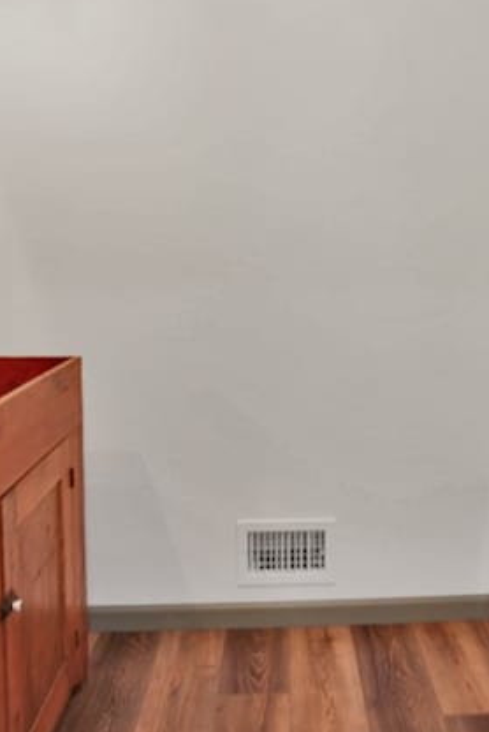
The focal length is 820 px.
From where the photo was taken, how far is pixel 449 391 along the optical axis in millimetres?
2621

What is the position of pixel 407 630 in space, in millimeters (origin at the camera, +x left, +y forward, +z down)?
(-523, 2677, 822)

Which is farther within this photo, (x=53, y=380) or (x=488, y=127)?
(x=488, y=127)

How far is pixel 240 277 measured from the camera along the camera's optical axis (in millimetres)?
2578

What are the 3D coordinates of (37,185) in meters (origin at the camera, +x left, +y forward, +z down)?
(0.63, 2.54, -0.57)

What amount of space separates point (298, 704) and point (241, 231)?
4.42 feet

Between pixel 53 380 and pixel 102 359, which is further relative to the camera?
pixel 102 359

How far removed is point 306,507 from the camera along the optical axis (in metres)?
2.68

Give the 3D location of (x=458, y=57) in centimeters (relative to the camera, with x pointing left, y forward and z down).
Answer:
(-68, 245, -99)

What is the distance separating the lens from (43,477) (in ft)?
6.51

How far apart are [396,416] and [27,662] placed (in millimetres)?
1291

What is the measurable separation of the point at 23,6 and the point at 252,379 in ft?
4.45

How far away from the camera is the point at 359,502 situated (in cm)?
268

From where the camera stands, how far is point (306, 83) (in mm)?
2478

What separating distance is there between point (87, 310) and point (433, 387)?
1.13 meters

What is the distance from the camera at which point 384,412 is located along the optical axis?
2.63 meters

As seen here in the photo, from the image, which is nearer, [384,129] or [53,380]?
[53,380]

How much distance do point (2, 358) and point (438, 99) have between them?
4.97 ft

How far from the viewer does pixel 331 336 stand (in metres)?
2.60

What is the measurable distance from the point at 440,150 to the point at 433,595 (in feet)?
4.71

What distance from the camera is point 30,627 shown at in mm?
1912
